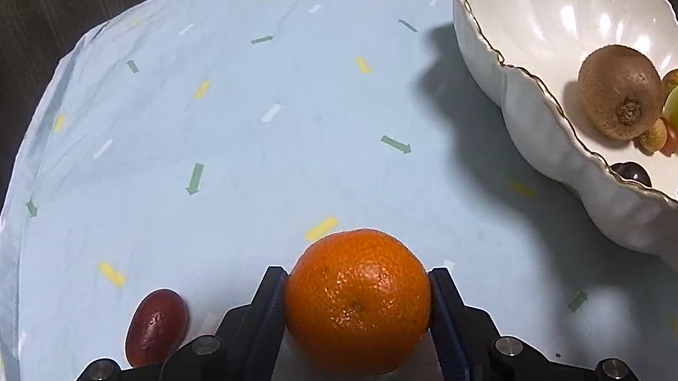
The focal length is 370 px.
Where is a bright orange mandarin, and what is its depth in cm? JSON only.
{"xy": [356, 293], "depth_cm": 9.8}
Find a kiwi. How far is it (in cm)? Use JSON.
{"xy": [619, 84], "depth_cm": 15.6}
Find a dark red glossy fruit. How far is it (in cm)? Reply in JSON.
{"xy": [159, 323], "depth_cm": 10.9}
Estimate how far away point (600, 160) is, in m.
0.11
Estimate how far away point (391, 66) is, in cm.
22.0
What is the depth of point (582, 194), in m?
0.13
